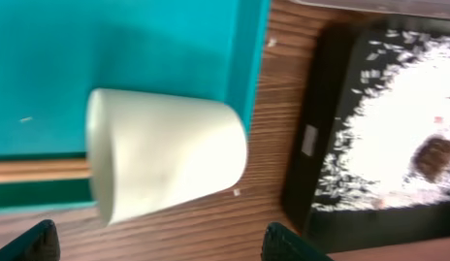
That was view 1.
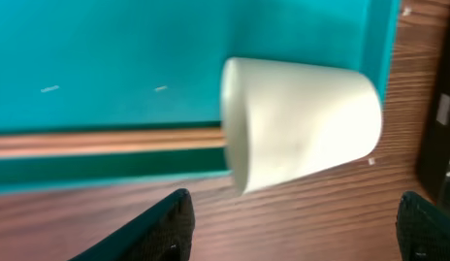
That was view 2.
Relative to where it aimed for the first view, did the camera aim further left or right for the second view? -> left
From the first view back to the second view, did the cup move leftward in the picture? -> no
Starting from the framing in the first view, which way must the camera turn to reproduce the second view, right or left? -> left
